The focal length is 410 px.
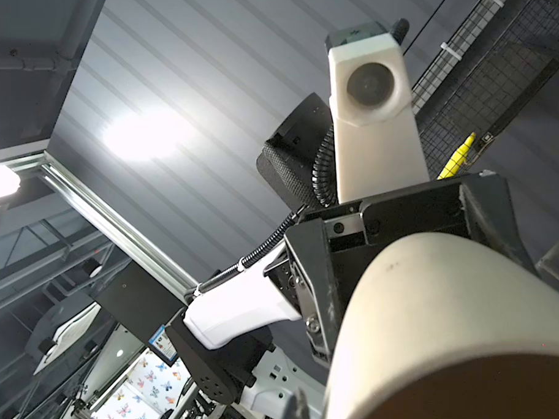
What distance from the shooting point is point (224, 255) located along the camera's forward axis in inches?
33.84

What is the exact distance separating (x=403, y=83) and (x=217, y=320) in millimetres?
356

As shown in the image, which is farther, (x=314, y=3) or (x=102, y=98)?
(x=102, y=98)

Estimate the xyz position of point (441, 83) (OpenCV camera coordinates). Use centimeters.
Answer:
(25.8, -18.8, 61.9)

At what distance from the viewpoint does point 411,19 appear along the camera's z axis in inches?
24.53

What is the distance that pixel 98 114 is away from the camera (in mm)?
860

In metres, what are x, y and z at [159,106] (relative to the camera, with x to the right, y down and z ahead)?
(-0.225, -0.188, 0.810)

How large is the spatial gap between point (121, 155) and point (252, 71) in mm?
327

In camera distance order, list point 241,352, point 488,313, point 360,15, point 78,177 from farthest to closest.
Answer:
point 78,177 → point 360,15 → point 241,352 → point 488,313

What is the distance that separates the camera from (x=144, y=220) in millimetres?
898

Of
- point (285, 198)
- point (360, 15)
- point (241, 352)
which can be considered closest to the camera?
point (285, 198)

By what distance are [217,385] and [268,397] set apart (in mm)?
62

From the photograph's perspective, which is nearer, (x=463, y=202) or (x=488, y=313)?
(x=488, y=313)

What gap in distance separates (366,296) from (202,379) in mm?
456

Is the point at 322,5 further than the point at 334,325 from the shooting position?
Yes

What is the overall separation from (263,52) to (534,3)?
0.431 m

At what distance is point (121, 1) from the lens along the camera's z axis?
0.773 m

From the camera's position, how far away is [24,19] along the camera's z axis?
9.488 ft

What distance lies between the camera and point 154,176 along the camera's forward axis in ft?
2.819

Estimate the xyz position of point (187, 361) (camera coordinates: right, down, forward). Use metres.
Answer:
(-0.105, 0.167, 0.519)

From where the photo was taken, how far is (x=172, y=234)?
2.905ft

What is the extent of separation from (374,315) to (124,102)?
2.735 feet

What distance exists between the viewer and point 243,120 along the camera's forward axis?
2.505ft
